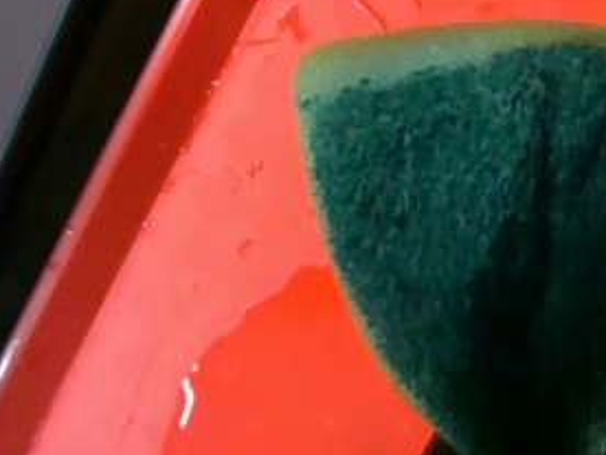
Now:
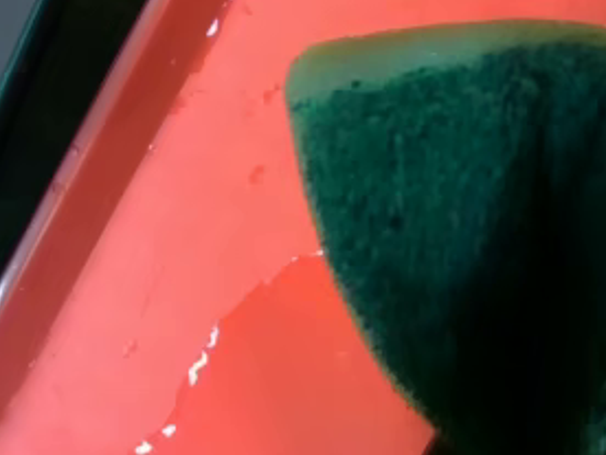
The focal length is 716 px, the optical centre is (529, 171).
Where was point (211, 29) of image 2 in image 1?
[197, 114]
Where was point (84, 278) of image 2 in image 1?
[83, 351]
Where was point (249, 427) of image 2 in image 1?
out of view
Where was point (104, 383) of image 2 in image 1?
out of view
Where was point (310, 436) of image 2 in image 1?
out of view
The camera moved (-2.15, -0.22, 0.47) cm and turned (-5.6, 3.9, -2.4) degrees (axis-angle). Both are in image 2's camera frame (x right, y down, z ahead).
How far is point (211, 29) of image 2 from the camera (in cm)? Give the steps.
In image 1: (197, 114)
Lens distortion: small
Corrected for the turn = (197, 114) rotated by (5.6, -3.9, 2.4) degrees = (135, 24)
Disparity in x = 135 − 211 = -76 px
Pixels from centre = 135 − 529 = -394 px
Depth = (focal length × move right − pixels from centre × move ahead) / disparity = (716 × (-2.15) − (-394) × 0.47) / (-76) = (-1539.4 − (-185.18)) / (-76) = -1354.22 / (-76) = 17.8 cm
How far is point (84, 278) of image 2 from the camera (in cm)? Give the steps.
In image 1: (83, 351)
Lens distortion: small
Corrected for the turn = (83, 351) rotated by (5.6, -3.9, 2.4) degrees = (16, 264)
Disparity in x = 16 − 84 = -68 px
Pixels from centre = 16 − 529 = -513 px
Depth = (focal length × move right − pixels from centre × move ahead) / disparity = (716 × (-2.15) − (-513) × 0.47) / (-68) = (-1539.4 − (-241.11)) / (-68) = -1298.29 / (-68) = 19.1 cm
